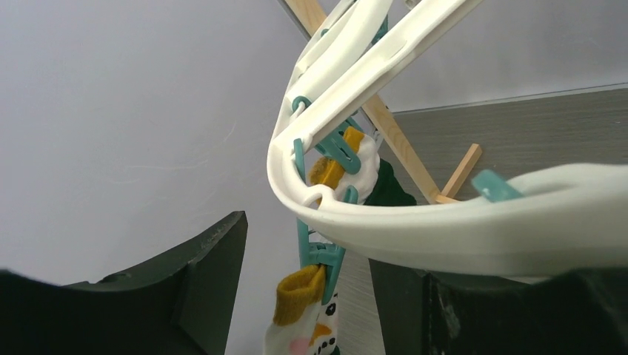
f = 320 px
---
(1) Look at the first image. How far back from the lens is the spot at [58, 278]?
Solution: 449 mm
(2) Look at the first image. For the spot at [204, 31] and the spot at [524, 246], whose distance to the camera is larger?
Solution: the spot at [204, 31]
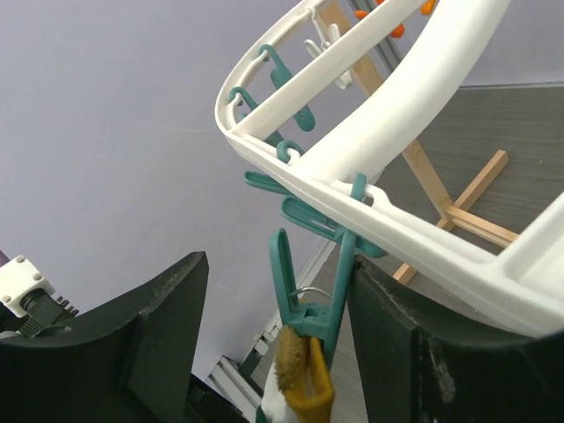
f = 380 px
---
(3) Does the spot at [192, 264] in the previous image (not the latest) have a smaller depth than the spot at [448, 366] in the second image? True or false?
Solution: false
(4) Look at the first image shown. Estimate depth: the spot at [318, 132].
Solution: 143 mm
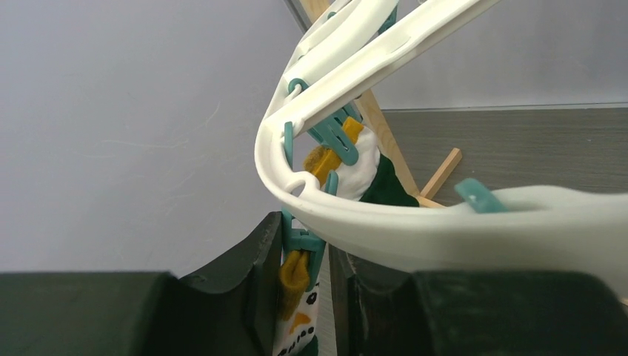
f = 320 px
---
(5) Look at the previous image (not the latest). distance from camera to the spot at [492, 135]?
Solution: 668 mm
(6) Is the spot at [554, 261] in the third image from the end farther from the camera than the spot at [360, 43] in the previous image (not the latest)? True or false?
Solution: false
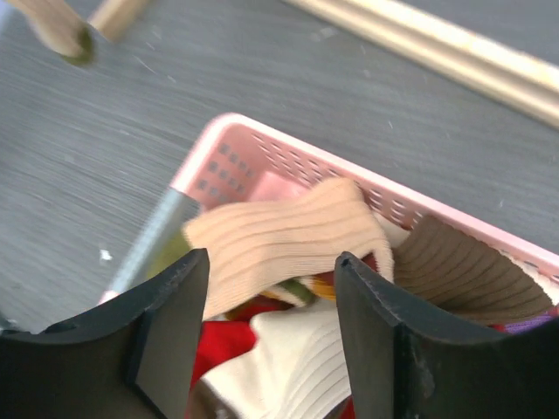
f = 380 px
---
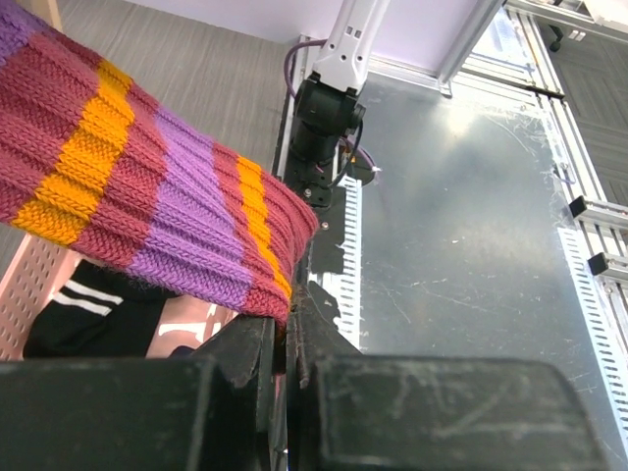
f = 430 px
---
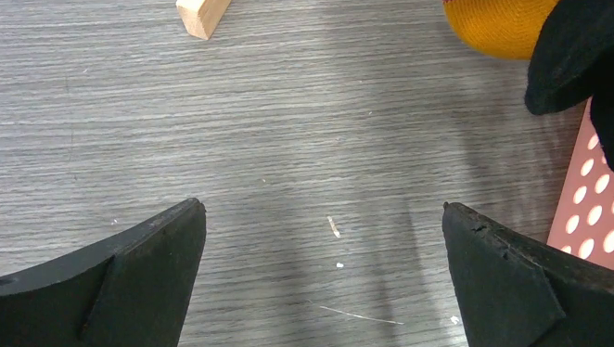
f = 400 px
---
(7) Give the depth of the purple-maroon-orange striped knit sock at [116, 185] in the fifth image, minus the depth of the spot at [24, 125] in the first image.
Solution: -324 mm
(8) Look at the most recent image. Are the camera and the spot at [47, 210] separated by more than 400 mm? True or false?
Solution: false
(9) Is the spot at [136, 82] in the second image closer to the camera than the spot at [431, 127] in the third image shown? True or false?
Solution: true
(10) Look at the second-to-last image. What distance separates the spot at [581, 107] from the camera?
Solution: 2819 mm
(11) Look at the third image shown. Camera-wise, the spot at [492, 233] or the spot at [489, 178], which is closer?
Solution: the spot at [492, 233]
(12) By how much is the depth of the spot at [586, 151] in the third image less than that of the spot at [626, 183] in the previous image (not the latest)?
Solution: 1977 mm
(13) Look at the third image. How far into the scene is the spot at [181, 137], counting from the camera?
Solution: 553 mm
